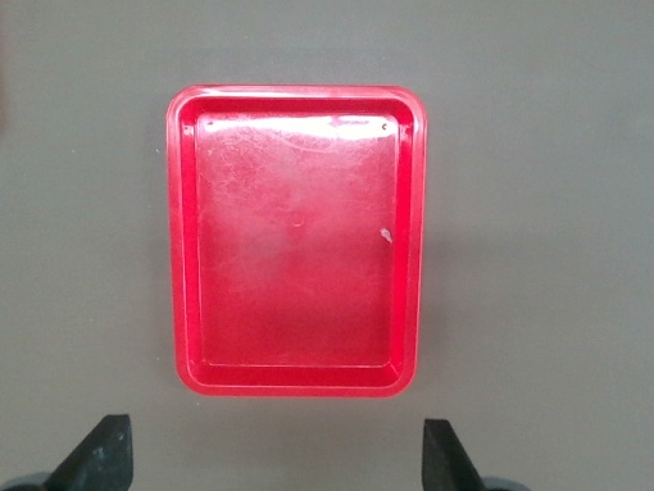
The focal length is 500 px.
In camera coordinates, the spot at (630, 98) has a depth of 531 millimetres.
Measured in 3D, the distance from the spot at (567, 310) to the spot at (246, 482) is 430 millimetres.
Judging by eye, the spot at (567, 310) is 568 millimetres from the camera.
